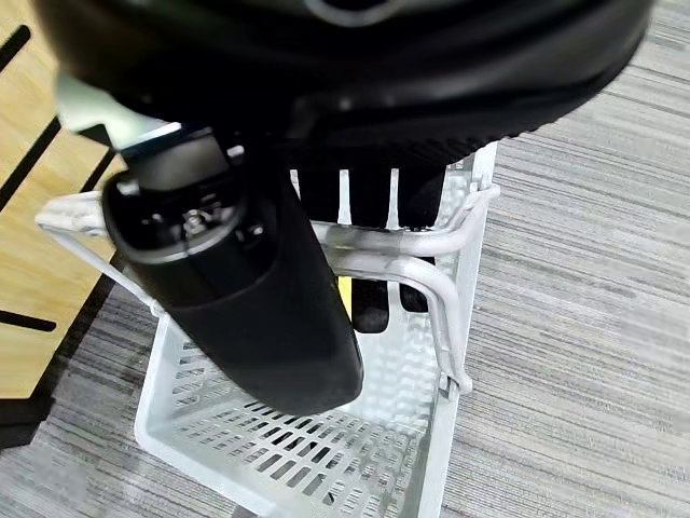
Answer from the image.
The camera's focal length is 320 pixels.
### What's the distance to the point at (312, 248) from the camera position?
78 millimetres

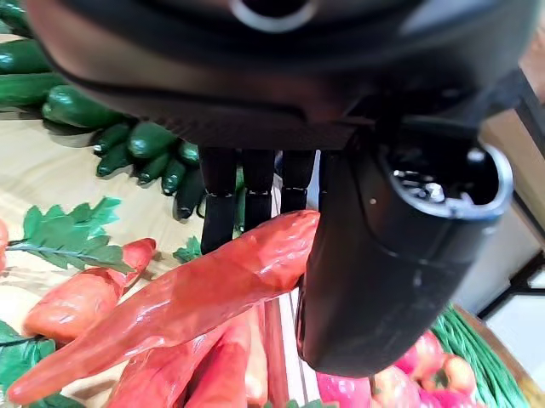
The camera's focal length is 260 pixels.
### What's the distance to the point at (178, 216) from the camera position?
387 millimetres

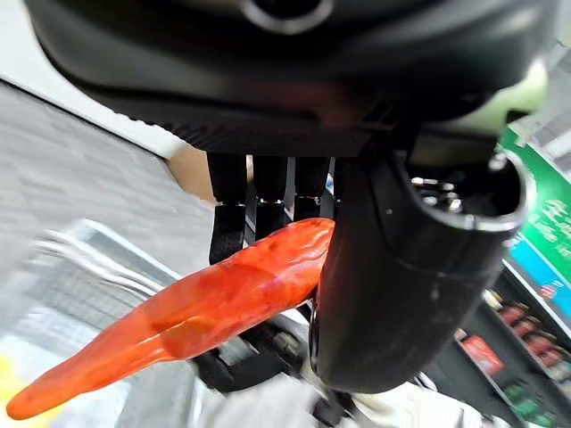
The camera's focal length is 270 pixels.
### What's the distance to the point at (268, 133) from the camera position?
64 millimetres

